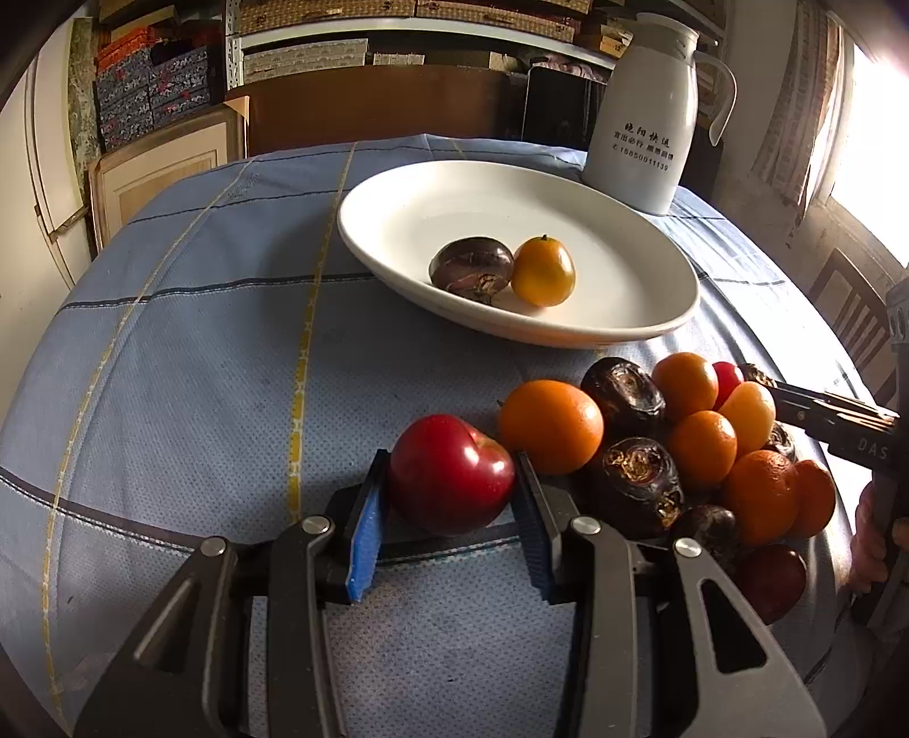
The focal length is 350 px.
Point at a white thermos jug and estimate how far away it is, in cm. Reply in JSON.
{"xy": [648, 111], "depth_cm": 28.6}
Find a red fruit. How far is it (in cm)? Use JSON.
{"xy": [449, 475], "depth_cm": 9.4}
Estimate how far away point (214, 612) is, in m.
0.044
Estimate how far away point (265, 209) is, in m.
0.279
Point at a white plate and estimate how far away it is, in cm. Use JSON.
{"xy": [636, 288], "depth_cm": 22.5}
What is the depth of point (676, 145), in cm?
30.3
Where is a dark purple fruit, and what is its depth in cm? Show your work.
Pixel: (471, 267)
Opposite edges: (438, 252), (509, 280)
Span in pixels = sqrt((509 - 438)**2 + (280 - 252)**2) = 76 px
True span ~ 3.7 cm
Distance = focal length * true span / span in pixels = 350 * 3.7 / 76 = 17.0 cm
